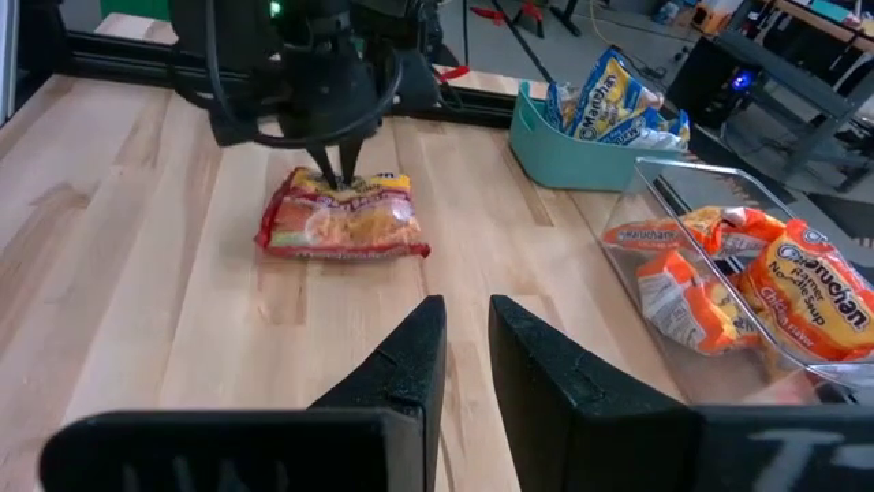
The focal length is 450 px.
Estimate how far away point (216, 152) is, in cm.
45.1
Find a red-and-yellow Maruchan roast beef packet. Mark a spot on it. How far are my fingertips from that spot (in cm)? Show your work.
Where the fingertips would meet: pixel (476, 321), depth ≈ 10.9 cm
Red-and-yellow Maruchan roast beef packet: pixel (343, 219), depth ≈ 37.1 cm
Ahead = object depth − fingertip depth = 37.1 − 10.9 = 26.2 cm
Right of the fingertips ≈ -8.5 cm
Down from the fingertips ≈ -4.0 cm
Total distance = √(ahead² + right² + down²) = √(26.2² + (-8.5)² + (-4.0)²) = 27.8 cm
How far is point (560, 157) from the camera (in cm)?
51.0
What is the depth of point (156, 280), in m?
0.329
